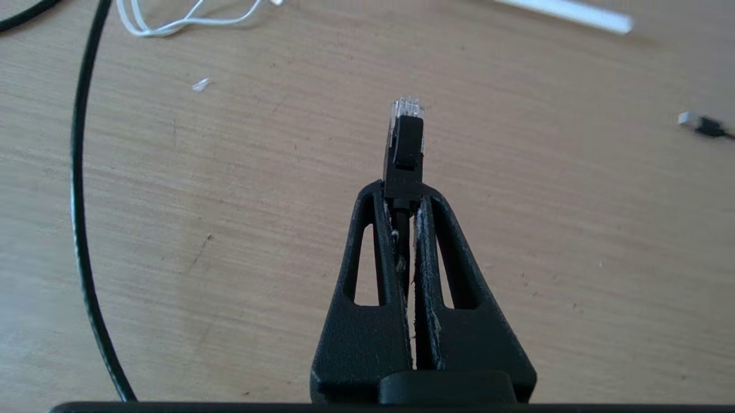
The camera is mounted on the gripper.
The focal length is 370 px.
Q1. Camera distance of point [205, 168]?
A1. About 26.8 cm from the camera.

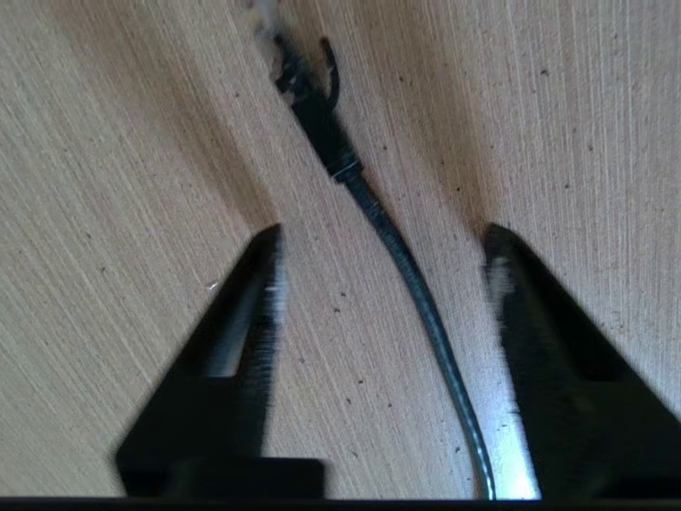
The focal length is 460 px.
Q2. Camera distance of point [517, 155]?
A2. About 12.6 cm from the camera.

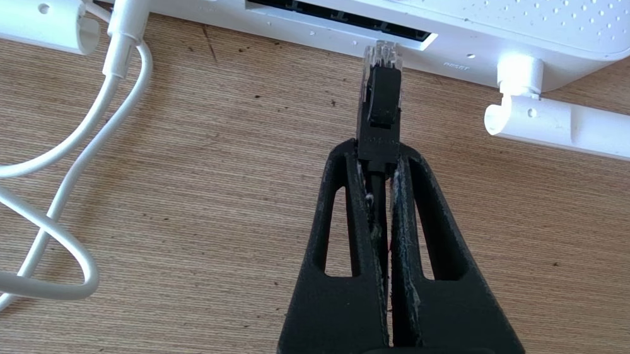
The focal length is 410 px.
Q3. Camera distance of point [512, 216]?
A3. About 16.8 cm from the camera.

